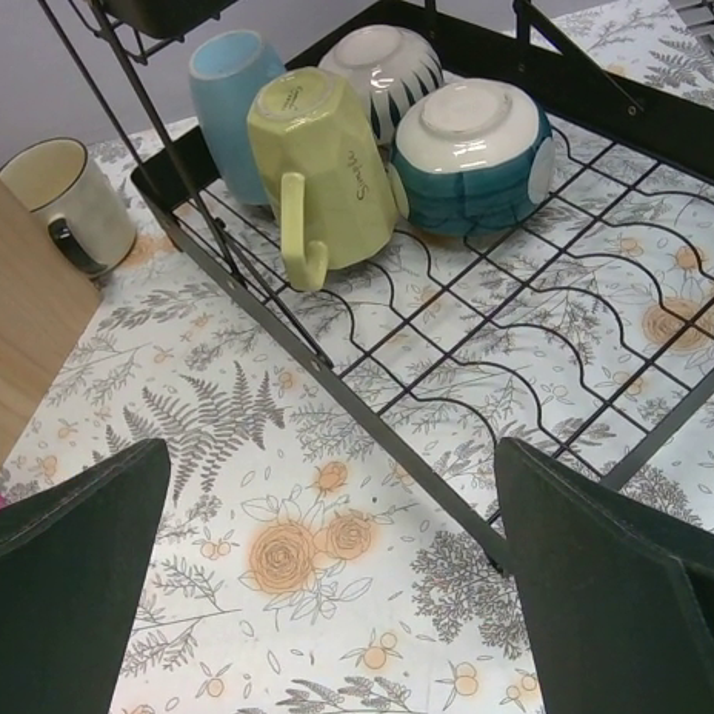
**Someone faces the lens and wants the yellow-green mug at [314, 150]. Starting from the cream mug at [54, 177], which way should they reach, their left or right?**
Left

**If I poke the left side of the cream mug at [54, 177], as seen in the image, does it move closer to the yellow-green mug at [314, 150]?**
Yes

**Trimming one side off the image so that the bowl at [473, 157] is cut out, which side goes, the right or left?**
Right

